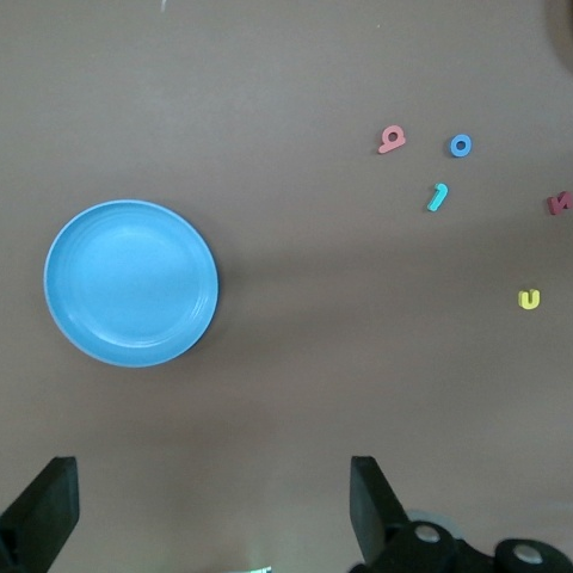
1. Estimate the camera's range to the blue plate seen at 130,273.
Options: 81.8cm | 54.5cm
54.5cm
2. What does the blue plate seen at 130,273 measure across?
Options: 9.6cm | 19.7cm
19.7cm
